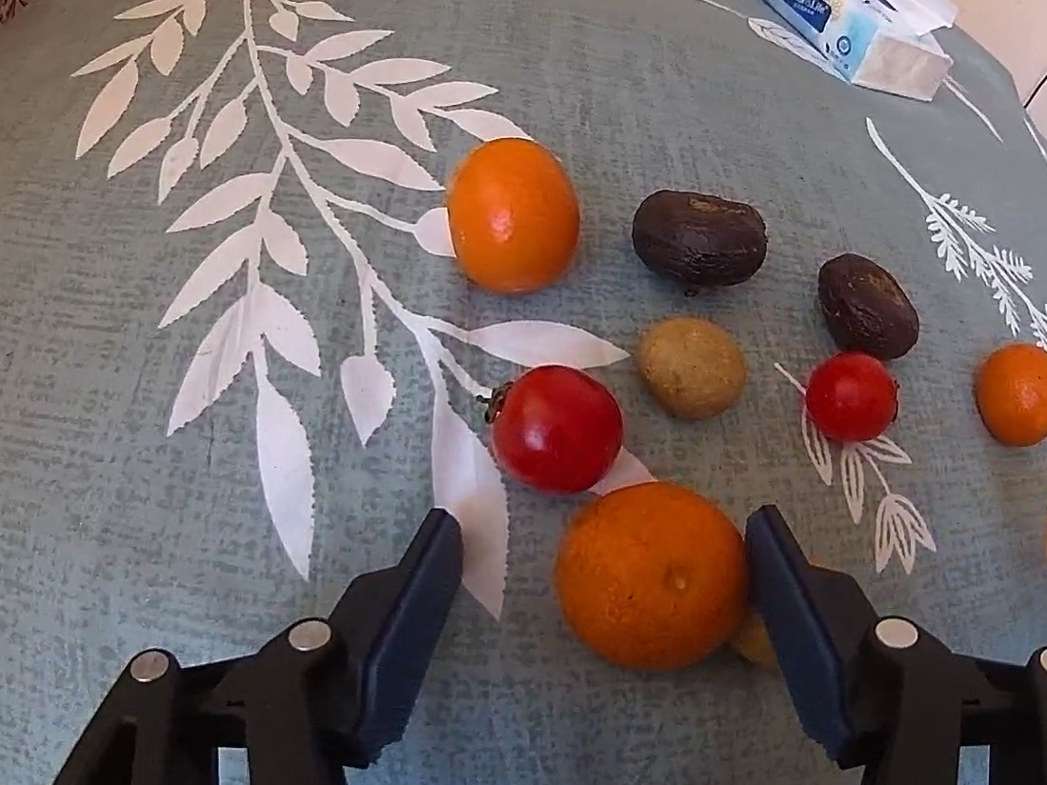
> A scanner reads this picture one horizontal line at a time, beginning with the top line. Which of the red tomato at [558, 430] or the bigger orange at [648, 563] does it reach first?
the red tomato
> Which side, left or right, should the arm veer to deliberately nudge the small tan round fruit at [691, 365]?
right
